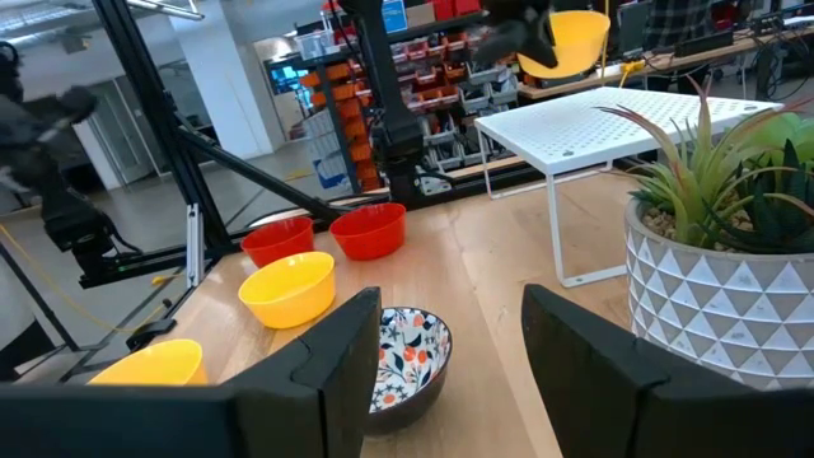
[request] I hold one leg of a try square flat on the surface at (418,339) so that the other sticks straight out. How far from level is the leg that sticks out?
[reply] Around 34 deg.
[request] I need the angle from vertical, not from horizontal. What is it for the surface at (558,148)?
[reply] Around 90 deg.
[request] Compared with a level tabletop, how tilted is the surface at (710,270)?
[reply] Around 88 deg.
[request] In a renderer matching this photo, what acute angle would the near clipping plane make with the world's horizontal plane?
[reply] Around 68 deg.
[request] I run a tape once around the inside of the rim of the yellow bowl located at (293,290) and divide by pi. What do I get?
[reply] Around 11 centimeters.
